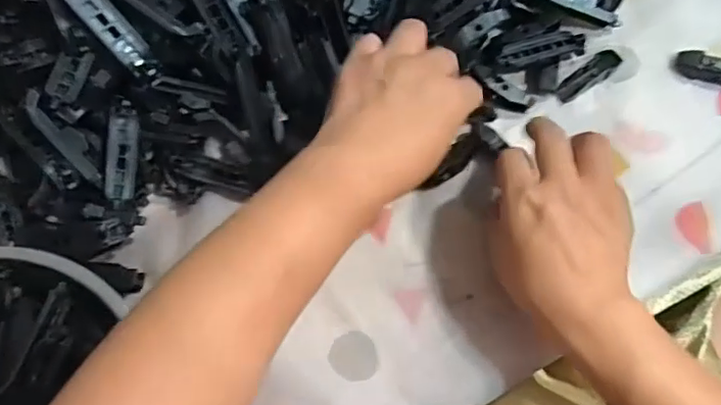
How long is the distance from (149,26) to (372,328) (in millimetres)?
244

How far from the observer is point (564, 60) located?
1.429 ft

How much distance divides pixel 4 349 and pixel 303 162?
0.202 m

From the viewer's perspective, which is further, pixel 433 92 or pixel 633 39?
pixel 633 39

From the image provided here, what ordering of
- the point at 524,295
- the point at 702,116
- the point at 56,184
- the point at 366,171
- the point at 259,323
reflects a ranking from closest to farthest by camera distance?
the point at 259,323, the point at 366,171, the point at 524,295, the point at 56,184, the point at 702,116

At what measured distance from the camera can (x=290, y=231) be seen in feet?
0.887

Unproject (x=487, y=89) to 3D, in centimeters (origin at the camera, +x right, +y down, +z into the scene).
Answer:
(9.2, -8.2, 41.2)

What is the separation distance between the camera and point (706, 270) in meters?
0.442

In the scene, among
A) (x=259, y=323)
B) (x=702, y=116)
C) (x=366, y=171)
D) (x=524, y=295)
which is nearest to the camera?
(x=259, y=323)

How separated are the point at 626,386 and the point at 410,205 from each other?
17.8 centimetres

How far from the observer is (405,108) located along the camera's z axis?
12.14 inches

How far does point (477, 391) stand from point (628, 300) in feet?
0.354

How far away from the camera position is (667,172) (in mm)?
395

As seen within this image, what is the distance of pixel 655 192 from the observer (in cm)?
39.4

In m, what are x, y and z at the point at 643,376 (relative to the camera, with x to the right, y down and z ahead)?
(0.146, 0.090, 0.289)

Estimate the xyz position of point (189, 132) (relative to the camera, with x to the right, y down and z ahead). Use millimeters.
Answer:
(-121, -50, 407)

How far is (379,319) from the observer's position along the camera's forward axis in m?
0.376

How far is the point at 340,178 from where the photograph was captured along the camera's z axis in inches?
11.30

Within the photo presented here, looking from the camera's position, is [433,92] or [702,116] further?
[702,116]

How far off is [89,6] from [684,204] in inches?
15.99

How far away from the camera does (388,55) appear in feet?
1.079

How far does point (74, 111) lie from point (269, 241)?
0.685ft
